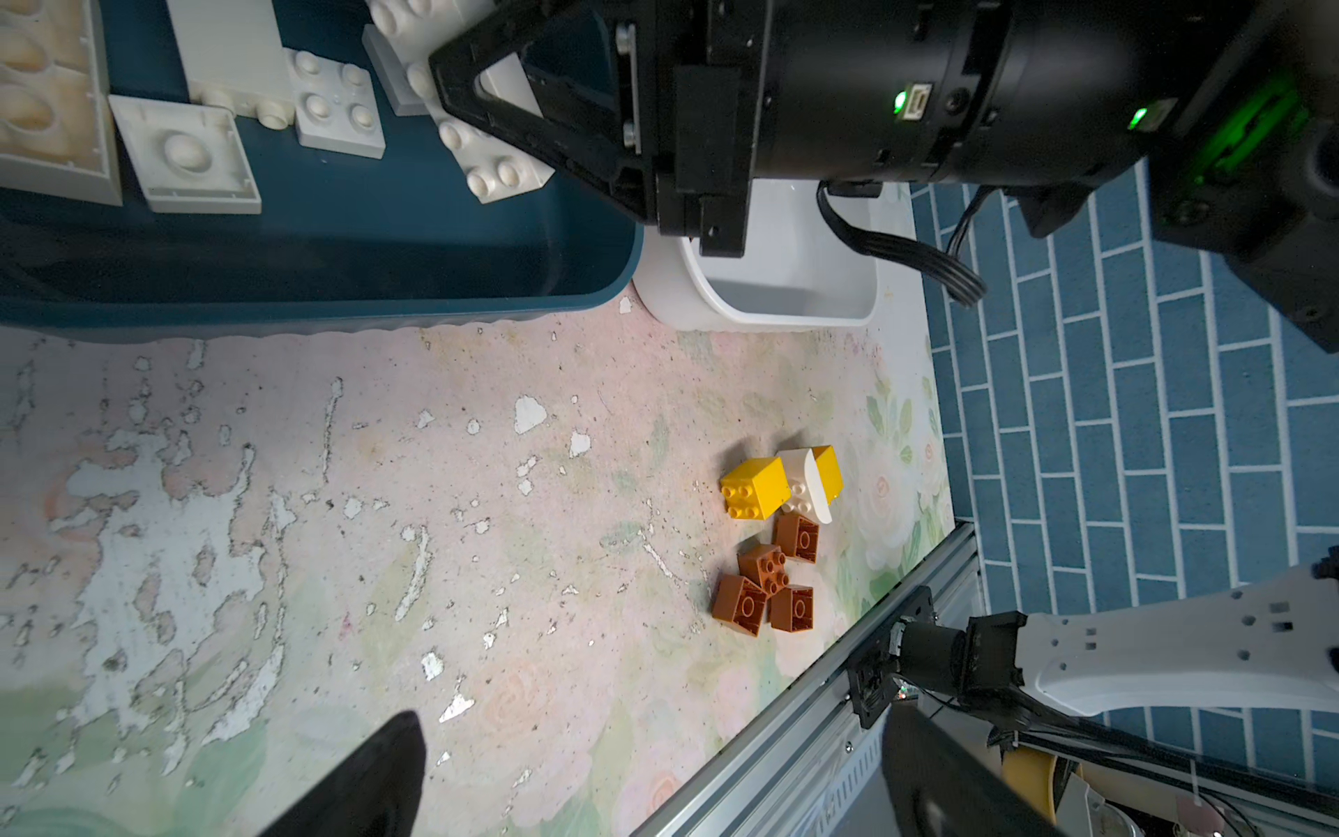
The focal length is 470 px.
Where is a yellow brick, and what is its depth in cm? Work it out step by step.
Pixel: (755, 486)
Edge pixels: (725, 497), (786, 481)
Size in the image = sqrt((786 - 725)**2 + (497 - 481)**2) = 63 px
Real size ~ 4.8 cm
Distance from the camera = focal length * real size / size in the image = 470 * 4.8 / 63 = 35.8 cm
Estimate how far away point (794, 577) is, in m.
0.419
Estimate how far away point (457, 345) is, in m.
0.238
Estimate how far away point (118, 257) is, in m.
0.164
